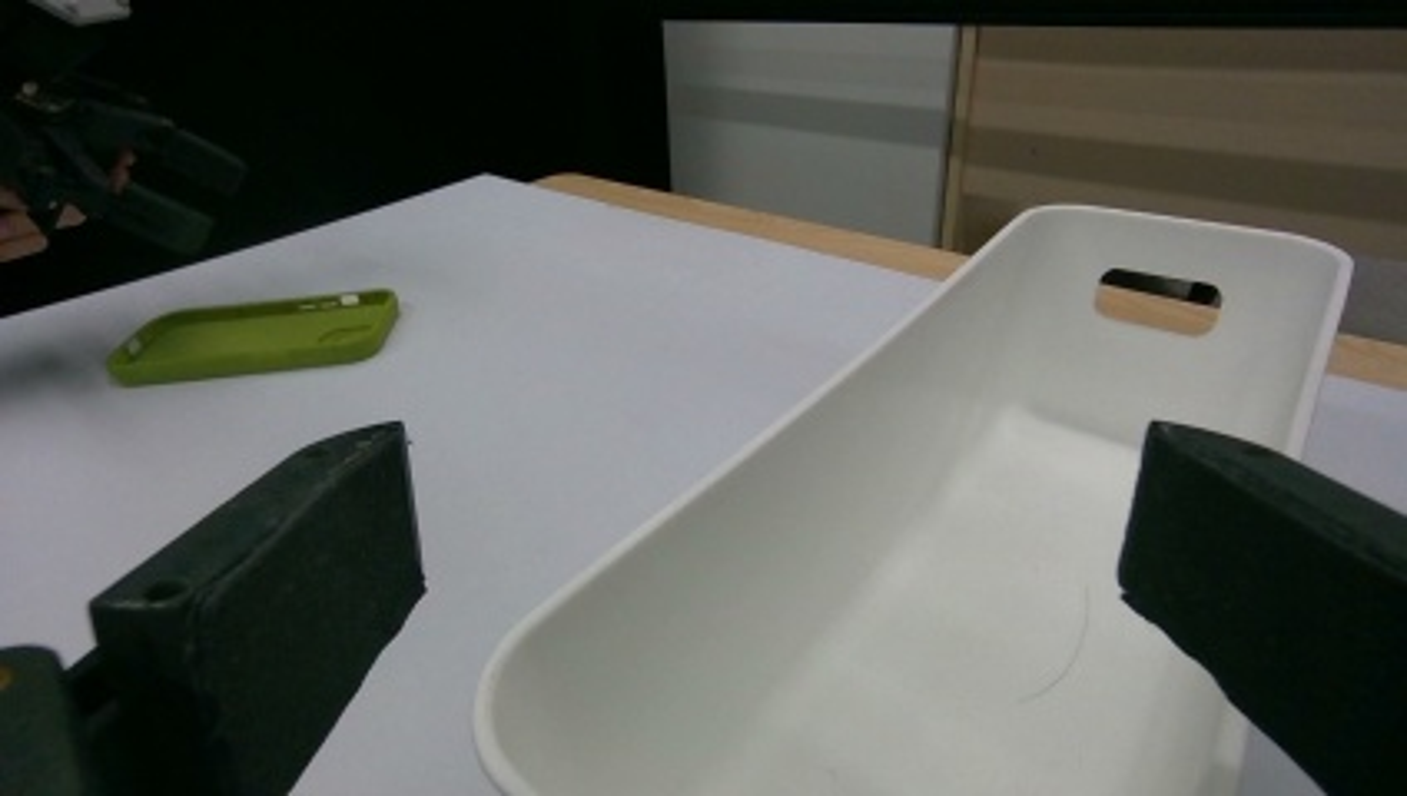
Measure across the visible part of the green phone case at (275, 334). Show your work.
Physical span ≈ 15.7 cm
Edges: (113, 352), (393, 322)
Span in the image = √((393 - 113)² + (352 - 322)²) = 282 px
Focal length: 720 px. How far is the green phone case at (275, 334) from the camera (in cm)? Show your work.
Depth = focal length · physical span / span in the image = 720 · 15.7 / 282 = 40.1 cm
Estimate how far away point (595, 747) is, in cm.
14.6
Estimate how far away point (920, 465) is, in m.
0.251
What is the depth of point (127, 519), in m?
0.303
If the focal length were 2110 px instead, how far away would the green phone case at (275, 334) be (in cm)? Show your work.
Depth = focal length · physical span / span in the image = 2110 · 15.7 / 282 = 117.5 cm
